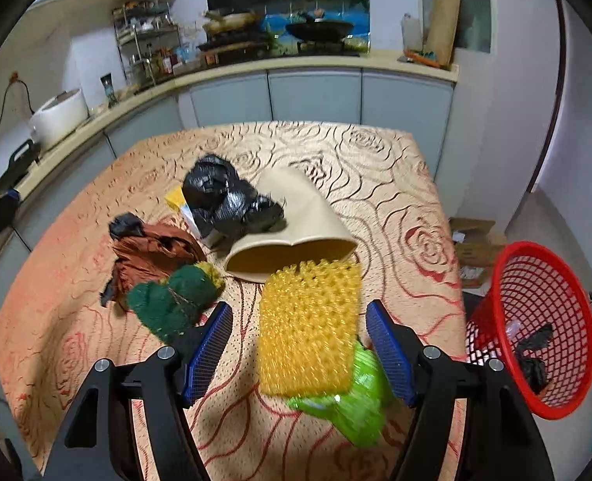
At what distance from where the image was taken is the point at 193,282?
155mm

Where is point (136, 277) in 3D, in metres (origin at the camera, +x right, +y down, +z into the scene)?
(-0.129, 0.030, 0.162)

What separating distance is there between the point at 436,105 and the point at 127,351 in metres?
1.102

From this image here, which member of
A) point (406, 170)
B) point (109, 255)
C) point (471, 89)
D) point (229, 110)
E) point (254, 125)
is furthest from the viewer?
point (229, 110)

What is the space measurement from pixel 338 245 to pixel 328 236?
2.0 centimetres

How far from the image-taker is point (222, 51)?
2.559 feet

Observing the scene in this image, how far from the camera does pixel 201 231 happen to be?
17.7 cm

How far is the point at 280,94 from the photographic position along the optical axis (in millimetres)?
825

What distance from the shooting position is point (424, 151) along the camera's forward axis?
89.1cm

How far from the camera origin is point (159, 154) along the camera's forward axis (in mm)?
396

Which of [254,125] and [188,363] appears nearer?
[188,363]

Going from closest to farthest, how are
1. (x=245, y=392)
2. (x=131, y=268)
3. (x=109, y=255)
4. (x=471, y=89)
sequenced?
(x=245, y=392) < (x=131, y=268) < (x=109, y=255) < (x=471, y=89)

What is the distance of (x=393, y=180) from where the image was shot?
0.847 feet

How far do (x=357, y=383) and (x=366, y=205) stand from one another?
17.3 cm

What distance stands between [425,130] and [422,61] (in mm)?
310

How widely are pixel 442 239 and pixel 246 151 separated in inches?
11.32

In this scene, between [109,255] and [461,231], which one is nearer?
[109,255]

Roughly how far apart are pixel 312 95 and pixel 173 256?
878 mm

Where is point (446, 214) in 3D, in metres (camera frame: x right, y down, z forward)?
(0.637, -0.114, 0.873)

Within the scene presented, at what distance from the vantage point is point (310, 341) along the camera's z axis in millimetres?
111

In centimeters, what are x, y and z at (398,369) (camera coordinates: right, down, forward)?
(3.5, 4.4, 6.9)

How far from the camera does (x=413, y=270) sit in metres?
0.173

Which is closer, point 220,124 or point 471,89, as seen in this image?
point 471,89
